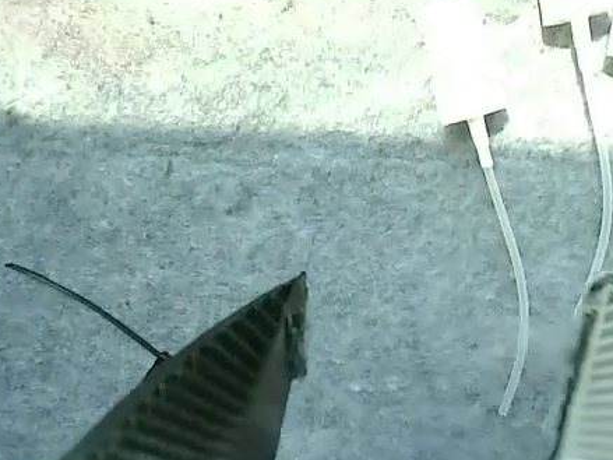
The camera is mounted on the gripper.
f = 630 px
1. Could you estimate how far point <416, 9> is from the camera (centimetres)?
22 centimetres
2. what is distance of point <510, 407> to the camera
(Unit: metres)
0.24 metres
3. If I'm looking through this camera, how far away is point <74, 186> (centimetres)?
26 centimetres
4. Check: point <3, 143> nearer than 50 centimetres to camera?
yep
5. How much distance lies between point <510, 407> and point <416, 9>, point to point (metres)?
0.15 metres
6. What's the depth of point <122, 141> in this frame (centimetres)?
25 centimetres
